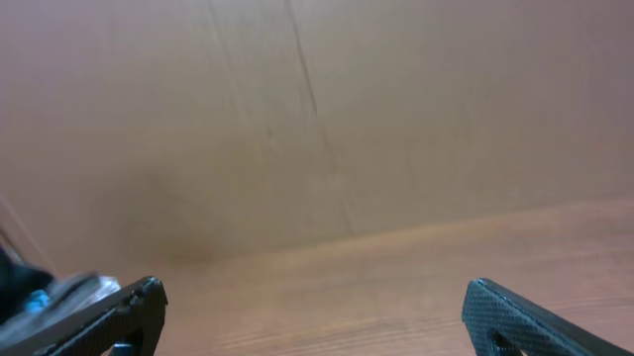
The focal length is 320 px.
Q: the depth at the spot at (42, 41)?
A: It's roughly 25.1 in from the lens.
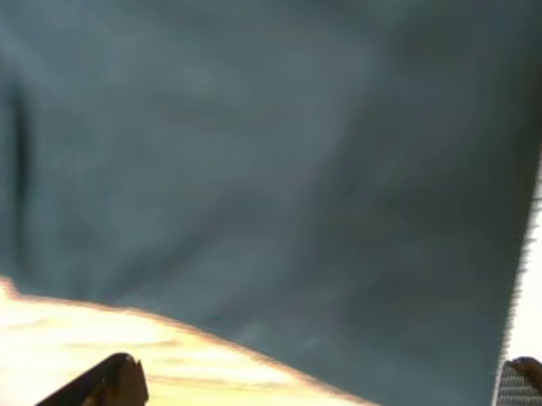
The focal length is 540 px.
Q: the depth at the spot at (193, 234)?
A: It's roughly 8.0 in from the lens.
